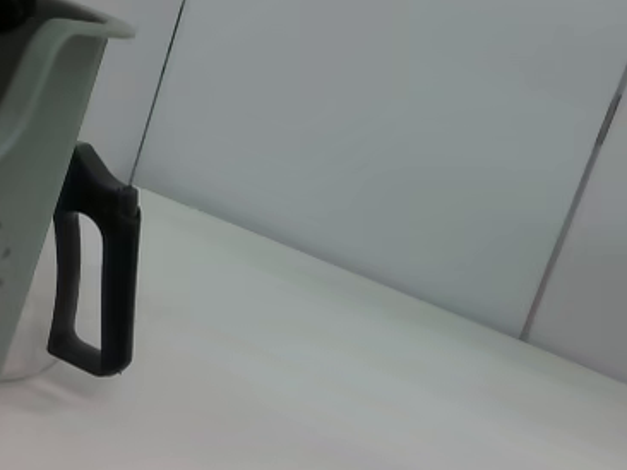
> camera to point column 336, row 52 distance pls
I need it in cm. Answer in JSON.
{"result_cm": 92.4}
> Which is further off, point column 454, row 371 or point column 489, row 182? Answer in JSON.
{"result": "point column 489, row 182"}
> Which lies at the greater depth: point column 388, row 446 or point column 357, row 330? Answer in JSON.
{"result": "point column 357, row 330"}
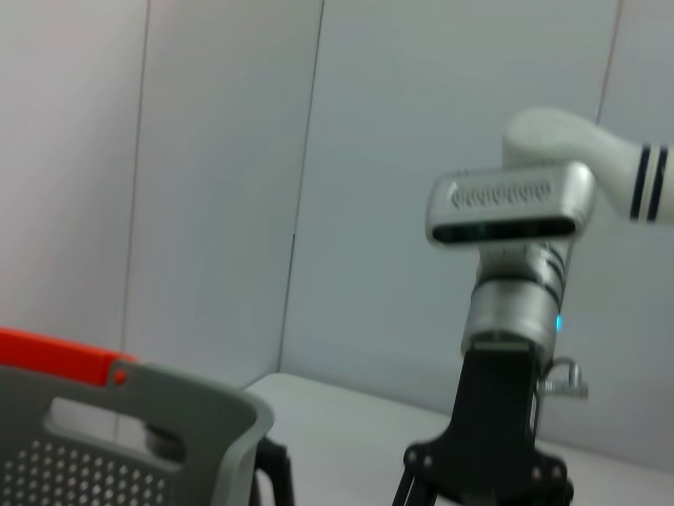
> camera to point column 447, row 332 distance pls
I need it in cm. Answer in JSON.
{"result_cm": 92.1}
> Which is further off, point column 50, row 53 or point column 242, row 364? Answer in JSON.
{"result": "point column 242, row 364"}
> Which lies at the greater depth: point column 60, row 235 or point column 333, row 296? Answer in JSON.
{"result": "point column 333, row 296"}
